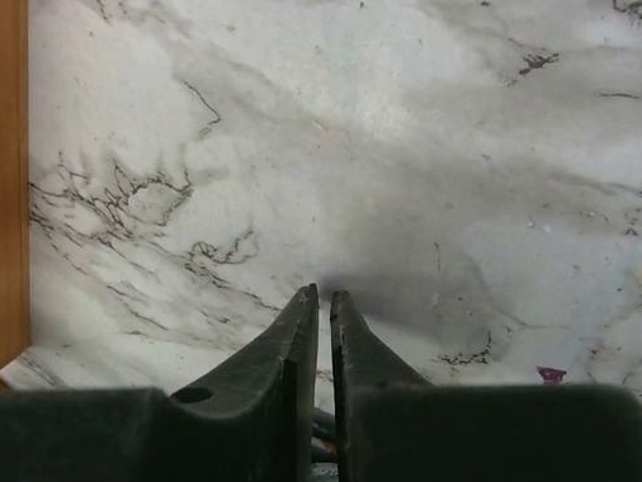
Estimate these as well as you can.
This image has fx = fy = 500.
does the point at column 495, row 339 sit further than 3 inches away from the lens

Yes.

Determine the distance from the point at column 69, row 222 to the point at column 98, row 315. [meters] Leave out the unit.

0.04

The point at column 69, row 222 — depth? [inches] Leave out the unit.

8

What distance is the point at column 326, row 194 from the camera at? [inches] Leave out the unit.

5

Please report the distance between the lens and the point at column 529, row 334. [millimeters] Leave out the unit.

132

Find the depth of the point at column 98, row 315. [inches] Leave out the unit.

8

